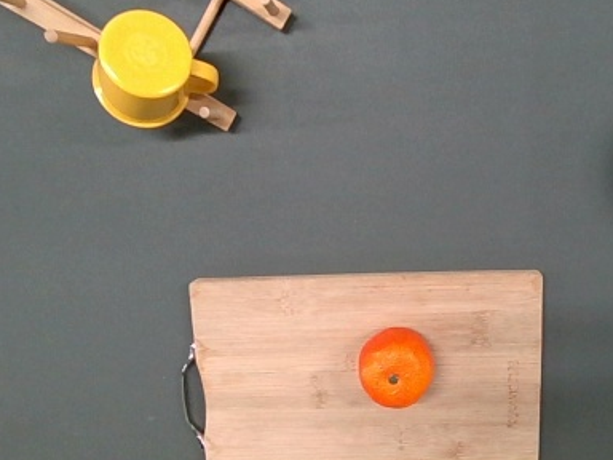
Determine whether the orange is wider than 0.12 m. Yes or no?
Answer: No
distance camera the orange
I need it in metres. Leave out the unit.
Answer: 0.534
